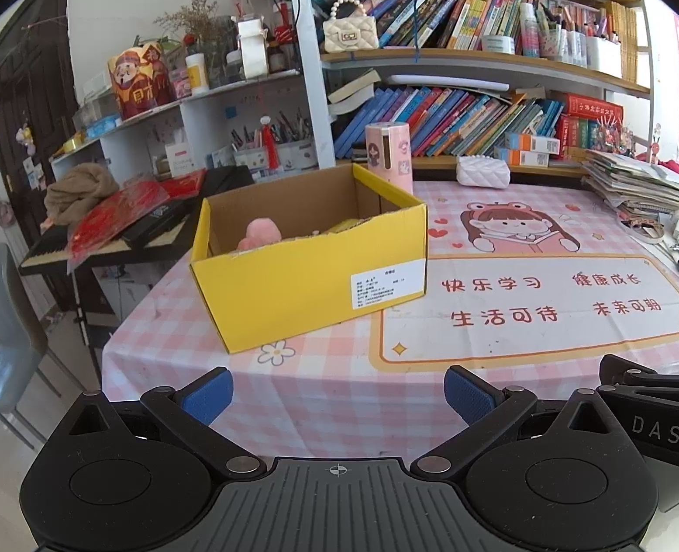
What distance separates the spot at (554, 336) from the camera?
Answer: around 28.8 cm
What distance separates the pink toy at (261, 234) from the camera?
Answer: around 40.1 cm
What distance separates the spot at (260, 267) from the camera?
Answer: around 28.6 cm
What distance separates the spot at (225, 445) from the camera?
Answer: around 6.4 cm
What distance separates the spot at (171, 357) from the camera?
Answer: around 33.1 cm
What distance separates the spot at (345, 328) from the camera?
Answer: around 34.3 cm
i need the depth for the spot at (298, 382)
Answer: around 29.9 cm
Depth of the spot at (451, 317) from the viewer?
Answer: around 33.7 cm
